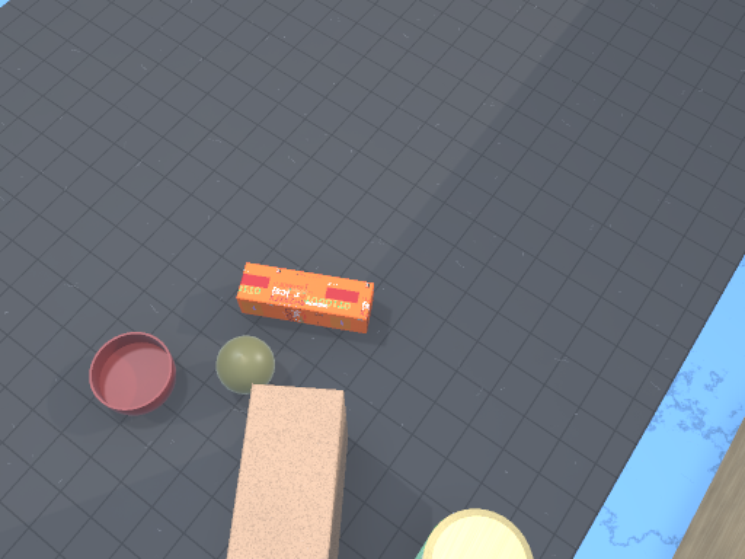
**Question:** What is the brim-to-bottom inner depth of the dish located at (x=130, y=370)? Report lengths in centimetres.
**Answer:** about 1.5 centimeters

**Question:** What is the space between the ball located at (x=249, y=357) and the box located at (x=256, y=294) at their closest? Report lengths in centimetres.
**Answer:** about 2.5 centimeters

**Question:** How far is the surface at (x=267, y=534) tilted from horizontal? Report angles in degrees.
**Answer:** about 0°

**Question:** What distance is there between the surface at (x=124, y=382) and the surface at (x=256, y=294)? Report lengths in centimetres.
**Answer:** about 11.0 centimeters

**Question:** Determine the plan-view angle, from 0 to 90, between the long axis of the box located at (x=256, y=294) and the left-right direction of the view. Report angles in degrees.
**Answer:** about 10°

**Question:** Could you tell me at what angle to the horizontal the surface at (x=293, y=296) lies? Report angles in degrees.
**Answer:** about 0°

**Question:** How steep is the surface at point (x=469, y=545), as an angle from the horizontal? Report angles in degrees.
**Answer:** about 0°

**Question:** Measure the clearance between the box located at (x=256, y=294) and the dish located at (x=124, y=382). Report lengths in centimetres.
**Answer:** about 5.8 centimeters

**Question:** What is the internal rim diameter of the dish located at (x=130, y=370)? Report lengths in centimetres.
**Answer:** about 5.3 centimeters

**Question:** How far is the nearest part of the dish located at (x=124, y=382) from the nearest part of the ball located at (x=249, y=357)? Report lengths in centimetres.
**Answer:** about 3.1 centimeters

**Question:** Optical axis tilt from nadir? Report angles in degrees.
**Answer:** about 25°

